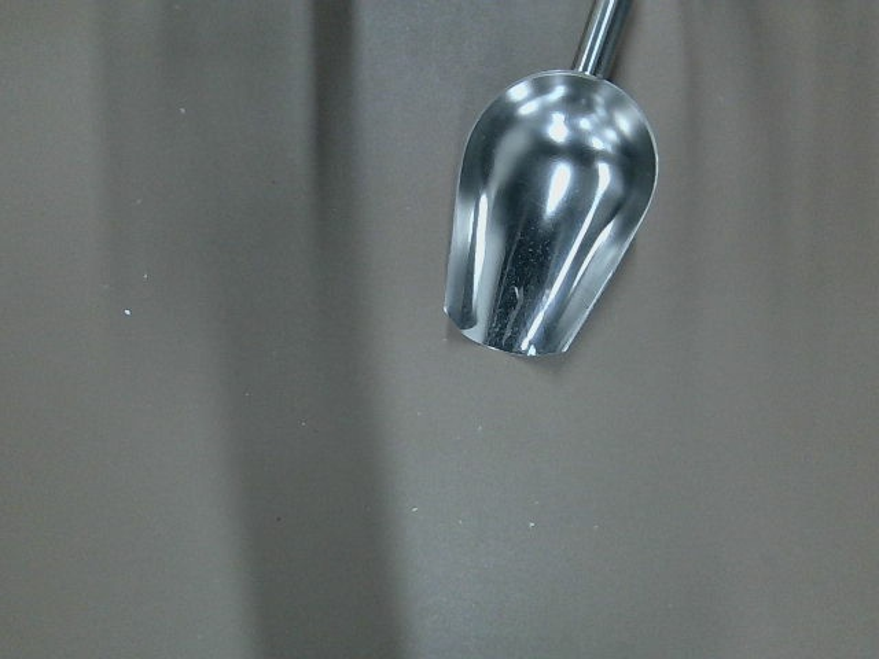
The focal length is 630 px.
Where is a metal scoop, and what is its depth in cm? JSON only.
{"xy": [556, 181], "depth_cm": 32.8}
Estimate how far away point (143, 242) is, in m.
0.364
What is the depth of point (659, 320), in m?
0.359
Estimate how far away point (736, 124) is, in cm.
35.2
